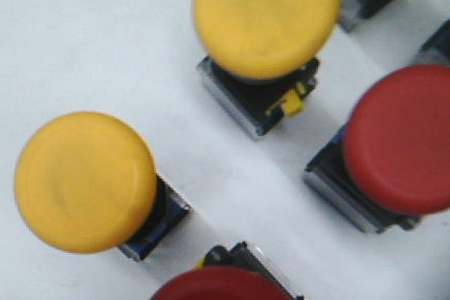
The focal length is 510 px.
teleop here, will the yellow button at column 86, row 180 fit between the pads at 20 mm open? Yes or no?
No
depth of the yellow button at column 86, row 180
135 mm
